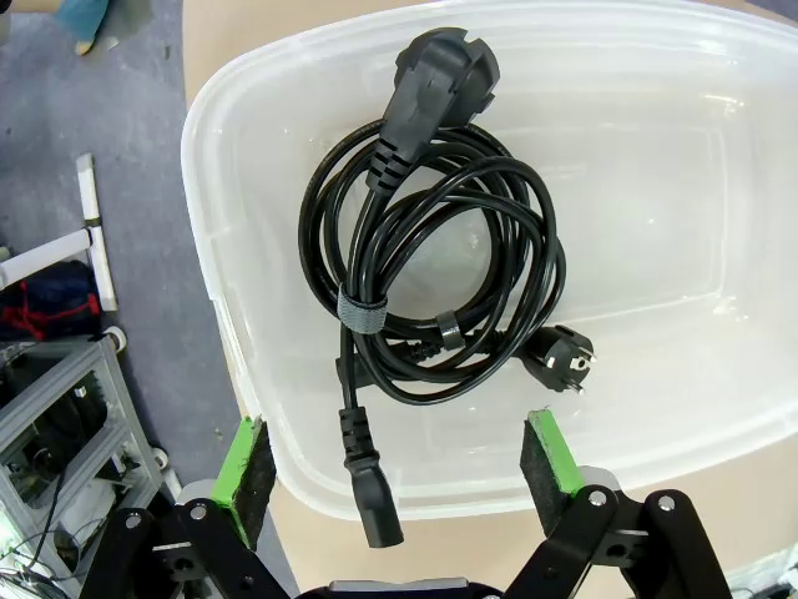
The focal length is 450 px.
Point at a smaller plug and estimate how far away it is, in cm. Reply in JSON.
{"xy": [557, 356], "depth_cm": 23.8}
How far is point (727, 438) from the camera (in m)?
0.188
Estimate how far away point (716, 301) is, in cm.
26.6
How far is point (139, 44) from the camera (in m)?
1.005
